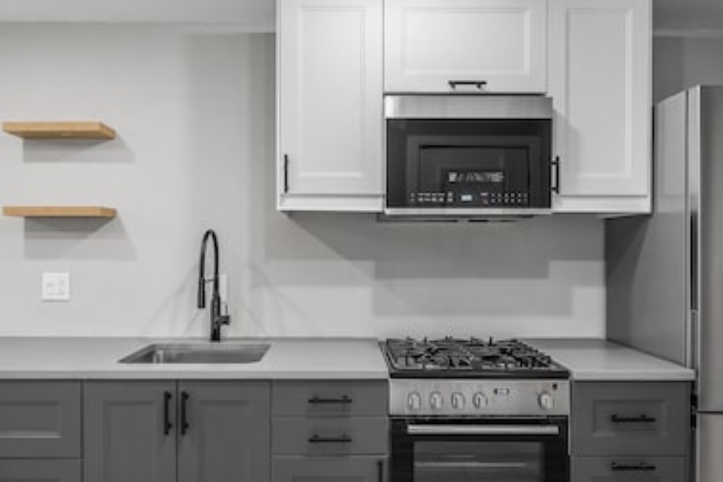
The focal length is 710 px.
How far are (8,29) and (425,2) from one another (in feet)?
6.02

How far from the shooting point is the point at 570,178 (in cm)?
272

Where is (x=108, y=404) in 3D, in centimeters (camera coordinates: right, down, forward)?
(-85, 55, 232)

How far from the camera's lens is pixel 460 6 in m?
2.70

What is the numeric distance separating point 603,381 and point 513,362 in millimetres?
300

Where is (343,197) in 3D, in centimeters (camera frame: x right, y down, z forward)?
(-7, -16, 269)

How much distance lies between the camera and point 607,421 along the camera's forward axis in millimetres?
2393

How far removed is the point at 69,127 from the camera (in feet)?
9.44

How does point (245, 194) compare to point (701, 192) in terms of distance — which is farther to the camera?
point (245, 194)

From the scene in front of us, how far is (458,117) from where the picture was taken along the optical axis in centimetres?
262

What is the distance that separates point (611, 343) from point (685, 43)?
55.5 inches

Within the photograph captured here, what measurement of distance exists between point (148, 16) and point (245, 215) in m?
0.95

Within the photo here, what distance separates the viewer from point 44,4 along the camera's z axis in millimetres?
2874

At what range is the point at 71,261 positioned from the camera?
122 inches

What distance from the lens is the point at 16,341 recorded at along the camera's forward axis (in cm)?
297

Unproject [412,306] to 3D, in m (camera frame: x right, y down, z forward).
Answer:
(0.22, 0.29, 3.13)

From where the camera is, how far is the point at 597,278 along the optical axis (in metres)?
3.17

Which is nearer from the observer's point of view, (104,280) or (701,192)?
(701,192)

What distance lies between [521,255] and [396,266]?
0.56 metres

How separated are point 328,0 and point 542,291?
154cm
